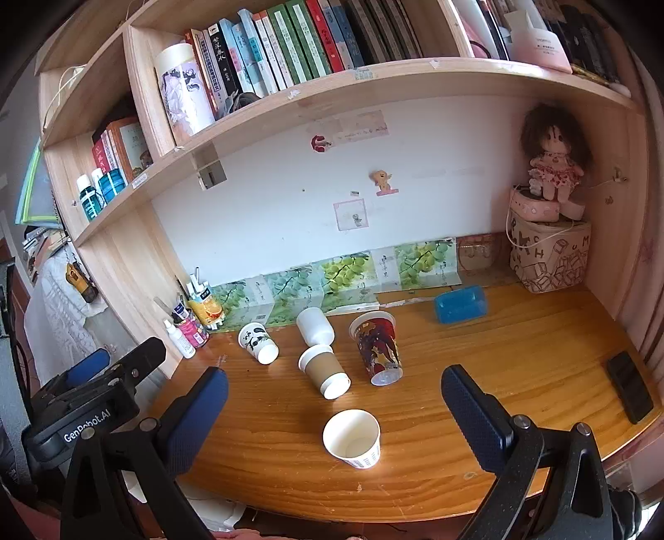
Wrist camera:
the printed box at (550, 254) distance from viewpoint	401 millimeters
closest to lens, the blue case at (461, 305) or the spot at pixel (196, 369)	The blue case at (461, 305)
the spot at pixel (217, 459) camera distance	366 millimeters
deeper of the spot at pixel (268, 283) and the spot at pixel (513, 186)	The spot at pixel (268, 283)
